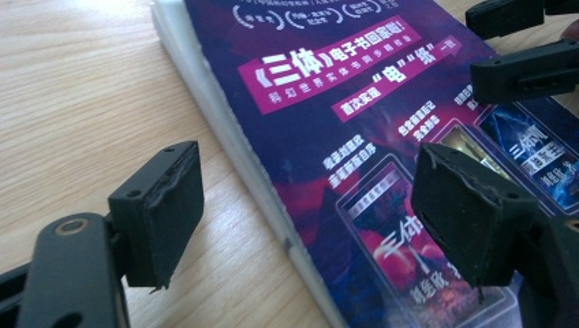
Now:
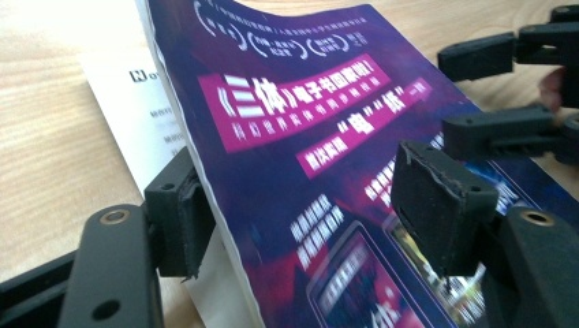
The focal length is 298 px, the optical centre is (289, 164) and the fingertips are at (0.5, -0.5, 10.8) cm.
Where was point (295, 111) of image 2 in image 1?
[331, 69]
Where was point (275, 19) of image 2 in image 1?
out of view
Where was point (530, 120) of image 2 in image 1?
[559, 53]
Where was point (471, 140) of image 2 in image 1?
[499, 80]
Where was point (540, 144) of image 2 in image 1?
[569, 77]
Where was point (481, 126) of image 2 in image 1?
[508, 64]
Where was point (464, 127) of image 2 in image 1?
[492, 68]
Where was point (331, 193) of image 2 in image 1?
[364, 132]
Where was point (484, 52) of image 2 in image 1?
[512, 6]
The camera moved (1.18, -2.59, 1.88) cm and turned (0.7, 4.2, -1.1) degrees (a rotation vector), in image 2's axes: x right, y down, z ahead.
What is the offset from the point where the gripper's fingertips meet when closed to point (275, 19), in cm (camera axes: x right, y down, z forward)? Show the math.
Match in image 1: out of view, so can't triangulate
Depth ≈ 16.8 cm
Right of the camera = (x − centre x) × depth / focal length = (275 − 289) × 16.8 / 298 = -0.8 cm
Down from the camera = (y − centre y) × depth / focal length = (19 − 164) × 16.8 / 298 = -8.2 cm
Offset = (right, down, depth) − fingertips = (-0.8, -8.2, 16.8) − (0.5, -0.5, 10.8) = (-1.3, -7.7, 6.0) cm
Would the fingertips close on that exact spot? no
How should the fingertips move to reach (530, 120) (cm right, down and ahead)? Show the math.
Match in image 1: (559, 53)
Lens distortion: small
Without the rotation = (559, 53) rotated by (-0.7, -4.2, 1.1) degrees = (523, 68)
Shift in y = 68 − 120 = -52 px
Pixels from centre = 68 − 164 = -96 px
Depth = (focal length × move down − pixels from centre × move ahead) / shift = (298 × (-2.59) − (-96) × 1.88) / (-52) = (-771.82 − (-180.48)) / (-52) = -591.34 / (-52) = 11.4 cm
Right of the camera = (x − centre x) × depth / focal length = (530 − 289) × 11.4 / 298 = 9.2 cm
Down from the camera = (y − centre y) × depth / focal length = (120 − 164) × 11.4 / 298 = -1.7 cm
Offset = (right, down, depth) − fingertips = (9.2, -1.7, 11.4) − (0.5, -0.5, 10.8) = (8.7, -1.2, 0.6) cm
Would the fingertips close on that exact spot? no
